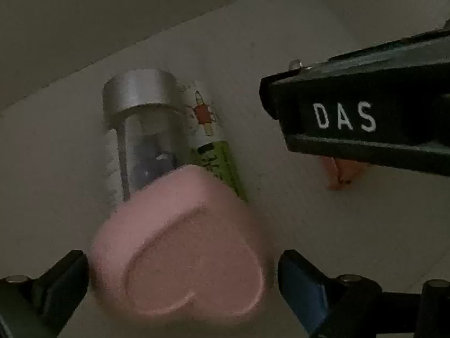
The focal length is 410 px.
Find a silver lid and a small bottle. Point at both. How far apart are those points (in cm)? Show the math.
Silver lid: at (141, 86), depth ≈ 18.1 cm
Small bottle: at (147, 145), depth ≈ 17.4 cm
Gap in the image plane ≈ 2.7 cm
Depth gap = 18.1 - 17.4 = 0.7 cm
Total distance = sqrt(gap in the image plane^2 + depth gap^2) = sqrt(2.7^2 + 0.7^2) = 2.8 cm
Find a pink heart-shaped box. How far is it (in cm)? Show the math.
Location: (183, 248)
Edges: (93, 240), (269, 246)
Apparent size = sqrt((269 - 93)^2 + (246 - 240)^2) = 176 px
True size ≈ 5.9 cm
Depth = focal length * true size / apparent size = 410 * 5.9 / 176 = 13.7 cm
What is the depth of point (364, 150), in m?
0.08
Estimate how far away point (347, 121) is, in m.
0.08
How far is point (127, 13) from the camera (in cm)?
20.0
